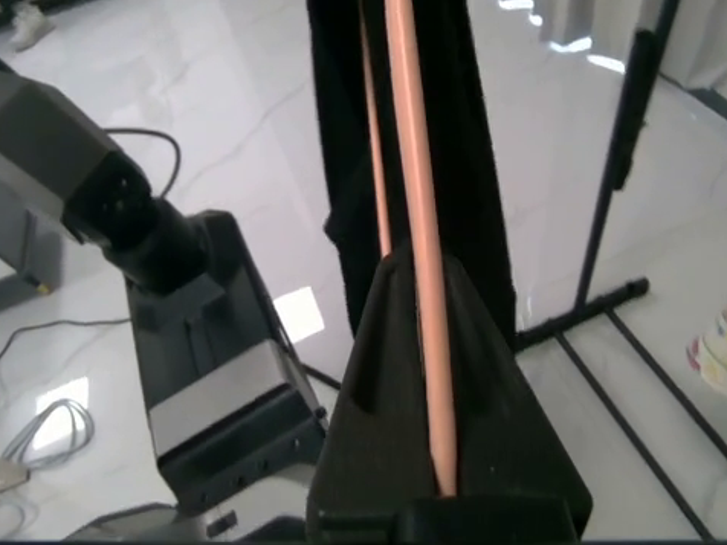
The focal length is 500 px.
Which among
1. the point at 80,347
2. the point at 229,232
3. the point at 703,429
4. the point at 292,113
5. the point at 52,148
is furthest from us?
the point at 292,113

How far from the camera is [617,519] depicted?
3.166 feet

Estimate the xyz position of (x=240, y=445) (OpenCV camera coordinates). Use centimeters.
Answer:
(-11.2, 15.7, 45.0)

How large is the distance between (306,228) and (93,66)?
1.74 meters

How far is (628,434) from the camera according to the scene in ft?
3.42

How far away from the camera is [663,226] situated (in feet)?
4.34

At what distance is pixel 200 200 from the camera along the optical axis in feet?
5.75

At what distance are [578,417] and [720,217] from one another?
2.295ft

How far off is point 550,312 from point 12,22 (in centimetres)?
328.4

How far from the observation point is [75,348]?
4.786 ft

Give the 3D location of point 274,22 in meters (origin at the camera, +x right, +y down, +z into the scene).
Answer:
(-0.434, -1.218, 2.401)

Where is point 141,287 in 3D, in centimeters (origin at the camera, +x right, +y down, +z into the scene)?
(-24.1, 1.7, 54.0)

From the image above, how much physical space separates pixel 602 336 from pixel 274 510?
1.02 meters

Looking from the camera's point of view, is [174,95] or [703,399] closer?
[703,399]

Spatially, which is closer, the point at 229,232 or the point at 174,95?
the point at 229,232

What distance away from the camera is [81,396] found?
1.36m

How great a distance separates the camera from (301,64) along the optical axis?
2.14 metres

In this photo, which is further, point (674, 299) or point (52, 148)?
point (674, 299)

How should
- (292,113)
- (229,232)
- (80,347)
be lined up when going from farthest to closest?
(292,113) > (80,347) > (229,232)

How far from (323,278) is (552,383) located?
2.241 feet

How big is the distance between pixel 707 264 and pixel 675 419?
433 millimetres

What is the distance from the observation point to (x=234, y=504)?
41.7 cm

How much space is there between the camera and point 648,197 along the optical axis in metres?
1.38
